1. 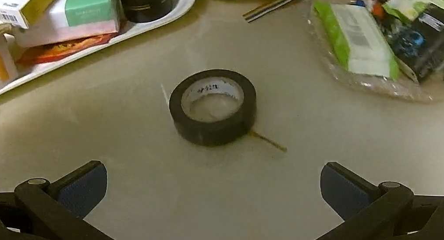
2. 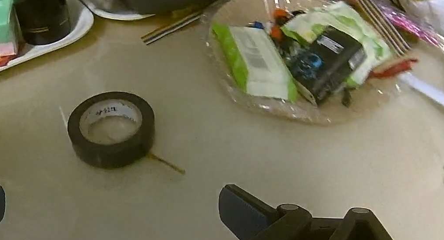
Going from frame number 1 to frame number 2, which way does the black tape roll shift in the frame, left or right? left
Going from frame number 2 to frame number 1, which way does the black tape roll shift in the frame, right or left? right
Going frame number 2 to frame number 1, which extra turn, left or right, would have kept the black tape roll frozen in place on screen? right
